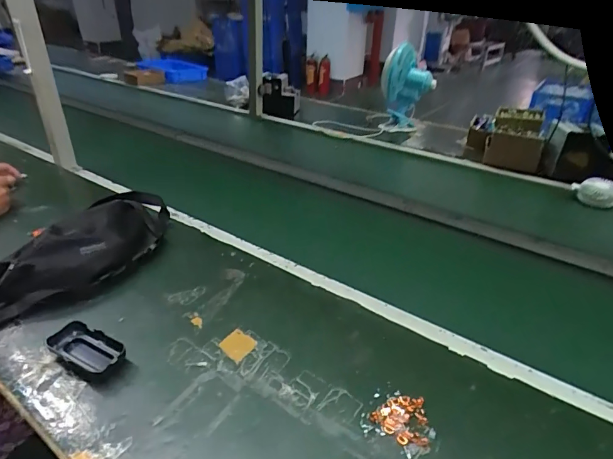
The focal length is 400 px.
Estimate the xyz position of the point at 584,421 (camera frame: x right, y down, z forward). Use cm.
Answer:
(33.5, 23.2, 48.7)

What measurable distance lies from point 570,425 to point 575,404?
0.039 metres

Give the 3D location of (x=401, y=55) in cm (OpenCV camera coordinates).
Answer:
(34.6, -63.4, 146.6)

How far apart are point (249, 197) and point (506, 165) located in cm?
80.5

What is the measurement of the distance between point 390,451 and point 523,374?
226mm

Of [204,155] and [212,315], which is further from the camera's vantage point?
[204,155]

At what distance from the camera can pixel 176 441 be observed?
465mm

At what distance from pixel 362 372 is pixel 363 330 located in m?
0.077

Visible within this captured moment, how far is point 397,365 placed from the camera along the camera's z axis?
54.8cm

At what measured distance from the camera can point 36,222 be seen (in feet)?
2.493

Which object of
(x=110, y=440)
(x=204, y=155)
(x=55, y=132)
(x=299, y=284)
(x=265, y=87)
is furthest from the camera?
(x=265, y=87)

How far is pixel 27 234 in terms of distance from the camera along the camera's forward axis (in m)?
0.747

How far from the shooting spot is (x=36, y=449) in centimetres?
83.8

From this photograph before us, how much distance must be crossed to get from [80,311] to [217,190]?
0.674m

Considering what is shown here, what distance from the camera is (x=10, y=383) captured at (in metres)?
0.518

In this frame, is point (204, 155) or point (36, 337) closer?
point (36, 337)

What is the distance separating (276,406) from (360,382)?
11.2 centimetres

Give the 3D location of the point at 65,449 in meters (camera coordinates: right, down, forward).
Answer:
(-0.267, 0.245, 0.447)

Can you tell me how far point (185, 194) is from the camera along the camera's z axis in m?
1.299

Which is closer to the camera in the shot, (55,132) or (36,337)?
(36,337)

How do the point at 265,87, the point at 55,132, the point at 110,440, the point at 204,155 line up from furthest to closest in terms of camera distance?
the point at 265,87 > the point at 204,155 > the point at 55,132 > the point at 110,440

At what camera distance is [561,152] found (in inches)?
43.42

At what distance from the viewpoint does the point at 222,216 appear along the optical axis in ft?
4.253
